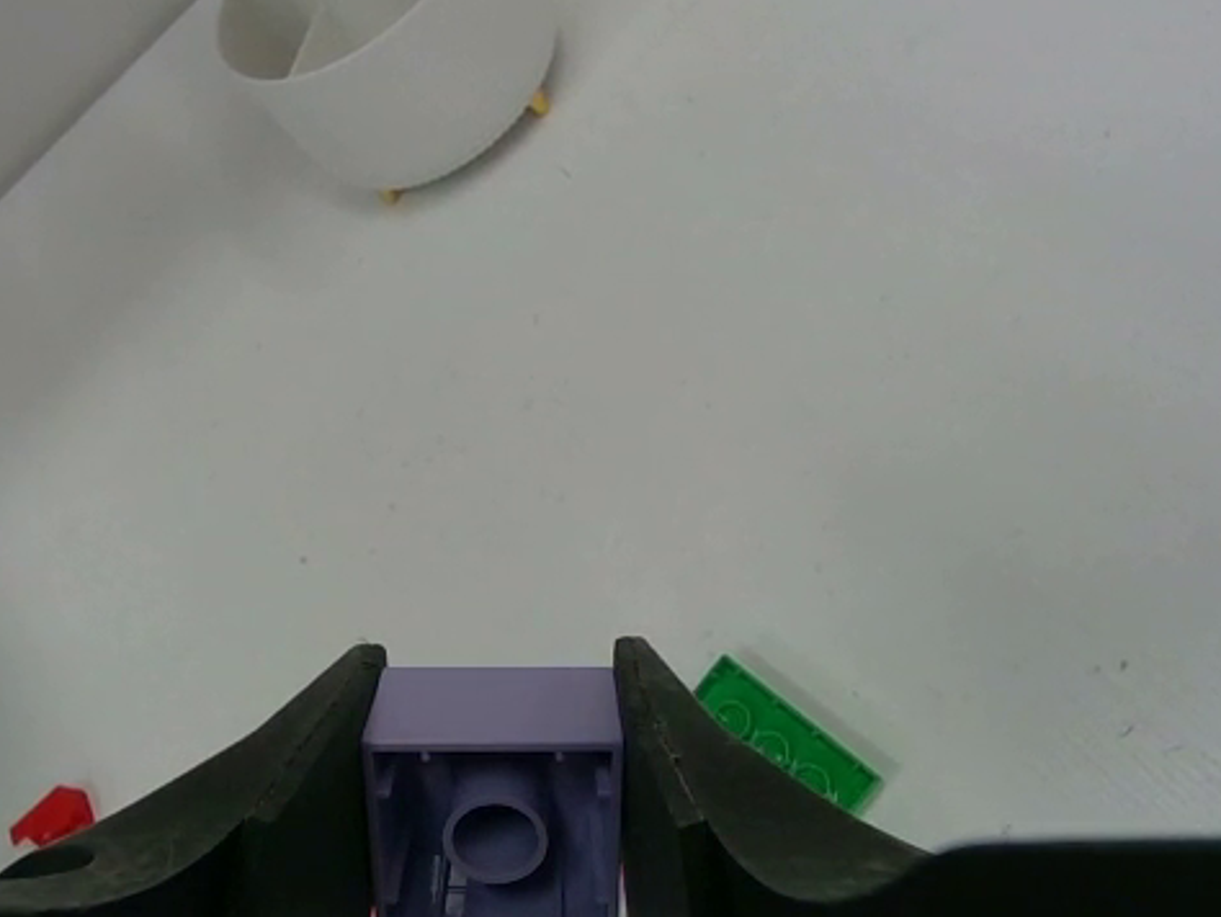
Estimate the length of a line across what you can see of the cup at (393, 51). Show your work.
Actual size ≈ 15.9 cm
Edge pixels: (220, 51), (552, 51)
Size in the image = 552 - 220 = 332 px
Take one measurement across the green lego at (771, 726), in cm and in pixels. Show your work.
Actual size ≈ 6.5 cm
Edge pixels: (705, 675), (867, 802)
Size in the image = √((867 - 705)² + (802 - 675)²) = 206 px
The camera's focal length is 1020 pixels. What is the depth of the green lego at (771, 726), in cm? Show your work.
Depth = focal length · actual size / size in the image = 1020 · 6.5 / 206 = 32.2 cm
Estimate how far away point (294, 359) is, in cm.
51.0
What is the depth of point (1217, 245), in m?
0.330
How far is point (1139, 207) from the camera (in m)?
0.347
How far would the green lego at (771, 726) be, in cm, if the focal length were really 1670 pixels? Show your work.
Depth = focal length · actual size / size in the image = 1670 · 6.5 / 206 = 52.7 cm
